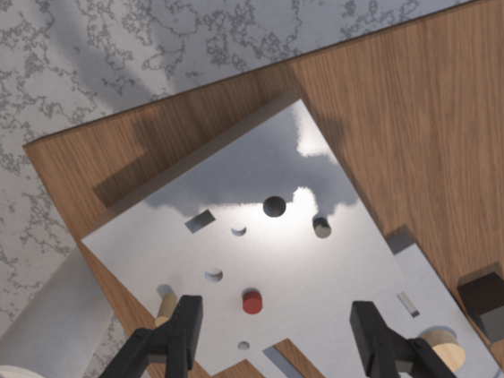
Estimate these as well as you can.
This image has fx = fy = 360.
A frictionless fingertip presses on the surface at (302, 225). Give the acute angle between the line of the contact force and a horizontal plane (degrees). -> 90 degrees.
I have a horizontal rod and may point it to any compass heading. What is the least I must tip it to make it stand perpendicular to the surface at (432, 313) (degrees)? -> 90 degrees.
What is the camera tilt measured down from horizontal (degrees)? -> 67 degrees.
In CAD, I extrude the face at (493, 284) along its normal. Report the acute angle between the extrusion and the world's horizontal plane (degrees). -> 0 degrees.
